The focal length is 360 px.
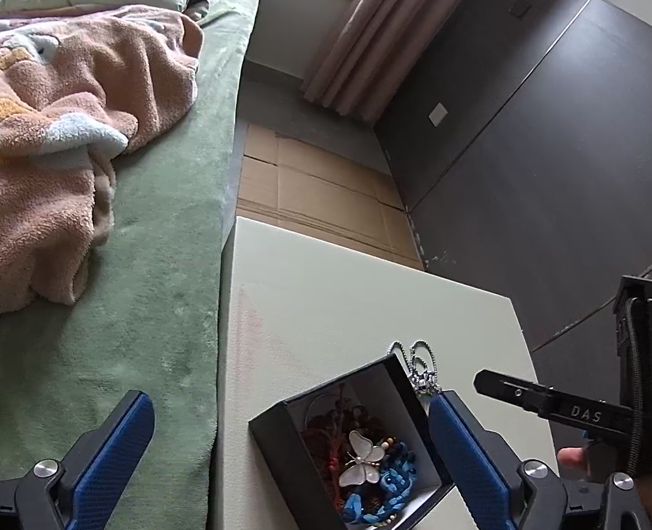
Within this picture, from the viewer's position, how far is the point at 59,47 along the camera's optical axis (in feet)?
0.810

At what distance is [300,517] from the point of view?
190mm

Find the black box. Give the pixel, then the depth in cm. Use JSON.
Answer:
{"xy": [345, 470], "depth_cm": 21.2}

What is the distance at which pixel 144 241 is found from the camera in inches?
10.58

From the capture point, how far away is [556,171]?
82.1cm

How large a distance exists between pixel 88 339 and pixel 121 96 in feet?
0.864

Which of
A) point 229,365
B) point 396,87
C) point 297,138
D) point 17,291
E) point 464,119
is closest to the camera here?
point 17,291

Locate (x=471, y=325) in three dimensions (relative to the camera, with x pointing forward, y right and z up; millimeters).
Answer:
(429, 190, -75)

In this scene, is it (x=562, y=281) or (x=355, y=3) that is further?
(x=355, y=3)

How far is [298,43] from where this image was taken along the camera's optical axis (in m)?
1.464

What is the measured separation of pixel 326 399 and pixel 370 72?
1591 mm

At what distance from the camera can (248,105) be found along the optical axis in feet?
4.579

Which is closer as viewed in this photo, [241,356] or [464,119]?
[241,356]

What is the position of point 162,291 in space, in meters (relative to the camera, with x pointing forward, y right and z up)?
(0.252, -0.125, -0.019)

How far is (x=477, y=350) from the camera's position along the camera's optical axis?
0.407 m

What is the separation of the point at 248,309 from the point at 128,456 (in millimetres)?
204

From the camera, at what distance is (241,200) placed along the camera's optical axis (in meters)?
1.025
